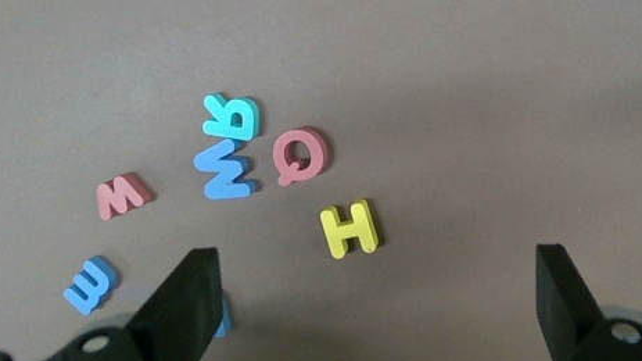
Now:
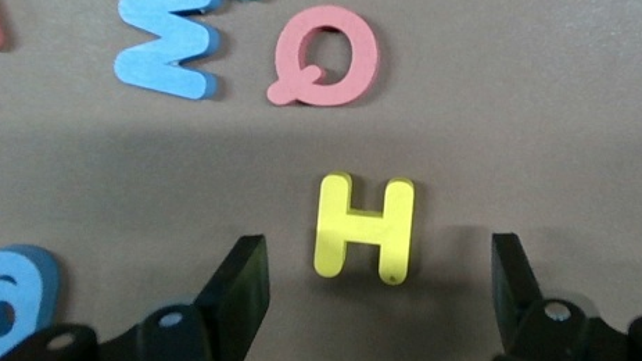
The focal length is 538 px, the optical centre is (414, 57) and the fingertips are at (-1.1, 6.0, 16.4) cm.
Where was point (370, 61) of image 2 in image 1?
[319, 151]
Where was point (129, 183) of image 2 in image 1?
[234, 245]
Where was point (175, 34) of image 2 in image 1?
[225, 168]
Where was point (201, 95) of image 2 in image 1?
[249, 192]
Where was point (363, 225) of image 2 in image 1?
[347, 229]
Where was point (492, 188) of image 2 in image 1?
[404, 188]
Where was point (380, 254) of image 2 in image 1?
[360, 240]
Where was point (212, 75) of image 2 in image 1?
[252, 180]
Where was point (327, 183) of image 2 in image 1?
[323, 215]
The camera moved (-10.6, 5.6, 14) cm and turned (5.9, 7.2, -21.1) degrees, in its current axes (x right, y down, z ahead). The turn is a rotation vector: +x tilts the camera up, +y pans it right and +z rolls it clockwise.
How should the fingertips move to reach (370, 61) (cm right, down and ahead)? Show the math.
Same point in image 1: (319, 151)
Lens distortion: small
With the camera's turn undone = (319, 151) rotated by (-5.9, -7.2, 21.1) degrees = (206, 156)
Disparity in x = 206 - 370 = -164 px
Pixels from centre = 206 - 414 = -208 px
Depth = (focal length * move right - pixels from centre * move ahead) / disparity = (538 * (-10.6) - (-208) * 14) / (-164) = (-5702.8 - (-2912)) / (-164) = -2790.8 / (-164) = 17.0 cm
Right of the camera = (x - centre x) * depth / focal length = (370 - 414) * 17.0 / 538 = -1.4 cm
Down from the camera = (y - centre y) * depth / focal length = (61 - 57) * 17.0 / 538 = 0.1 cm
From the fingertips = (right, down, depth) - fingertips = (-1.4, 0.1, 17.0) - (-1.1, 6.0, 16.4) = (-0.3, -5.9, 0.6) cm
Between the fingers? no
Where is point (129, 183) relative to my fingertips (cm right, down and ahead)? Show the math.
Same point in image 1: (234, 245)
Lens distortion: small
With the camera's turn undone = (234, 245) rotated by (-5.9, -7.2, 21.1) degrees = (75, 222)
Disparity in x = 75 - 129 = -54 px
Pixels from centre = 75 - 414 = -339 px
Depth = (focal length * move right - pixels from centre * move ahead) / disparity = (538 * (-10.6) - (-339) * 14) / (-54) = (-5702.8 - (-4746)) / (-54) = -956.8 / (-54) = 17.7 cm
Right of the camera = (x - centre x) * depth / focal length = (129 - 414) * 17.7 / 538 = -9.4 cm
Down from the camera = (y - centre y) * depth / focal length = (183 - 57) * 17.7 / 538 = 4.1 cm
From the fingertips = (right, down, depth) - fingertips = (-9.4, 4.1, 17.7) - (-1.1, 6.0, 16.4) = (-8.3, -1.9, 1.3) cm
Between the fingers? no
